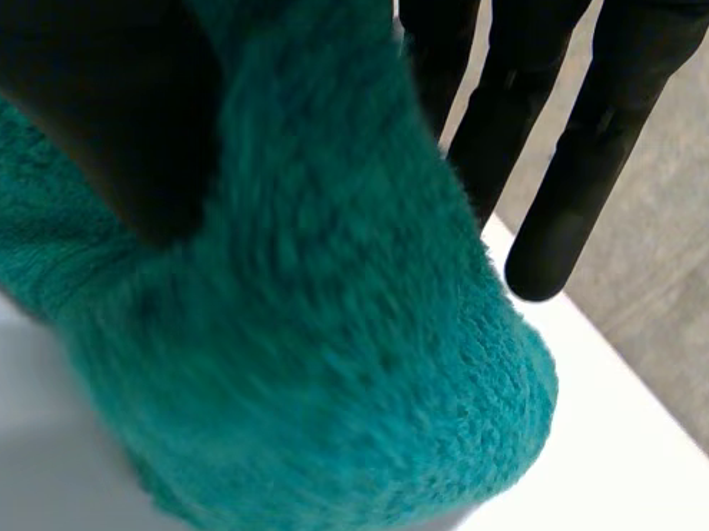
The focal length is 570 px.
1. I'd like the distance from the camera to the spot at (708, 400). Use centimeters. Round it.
About 58 centimeters.
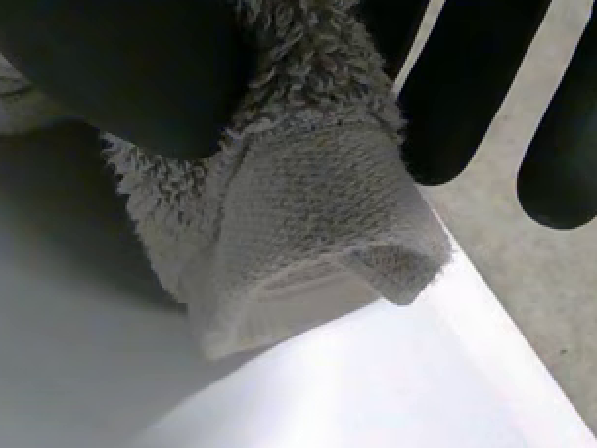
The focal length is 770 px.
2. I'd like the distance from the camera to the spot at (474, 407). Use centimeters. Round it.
About 42 centimeters.
